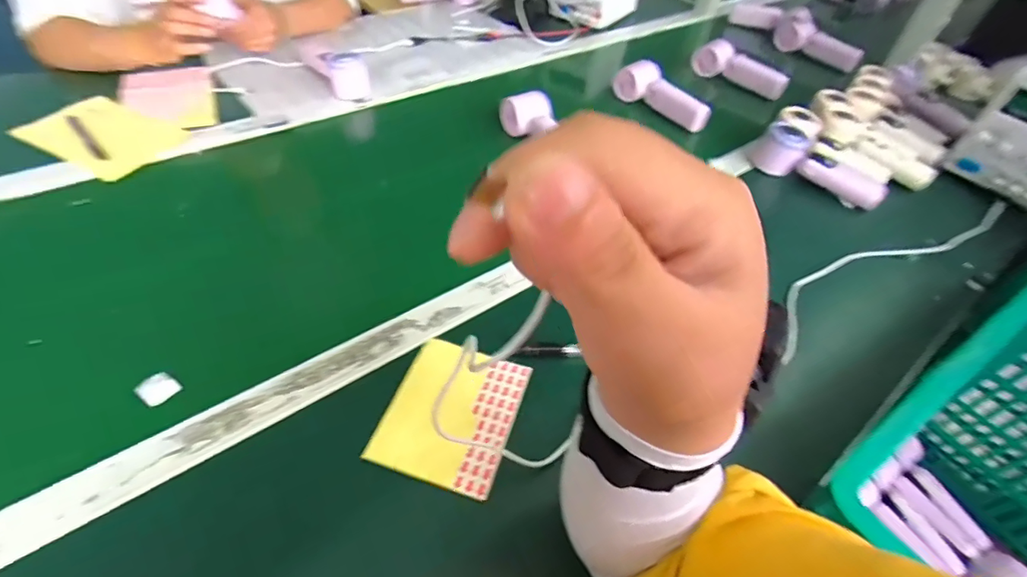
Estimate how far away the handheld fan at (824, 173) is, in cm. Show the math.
Endpoints: (757, 139), (883, 201)
Physical size ≈ 19.8 cm
Size in the image = √((883 - 757)² + (201 - 139)²) = 140 px
Focal length ≈ 470 px
Depth = focal length × physical size / size in the image = 470 × 19.8 / 140 = 66.5 cm
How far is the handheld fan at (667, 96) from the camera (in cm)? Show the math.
Endpoints: (617, 72), (711, 116)
Physical size ≈ 17.0 cm
Size in the image = √((711 - 617)² + (116 - 72)²) = 104 px
Depth = focal length × physical size / size in the image = 470 × 17.0 / 104 = 76.8 cm
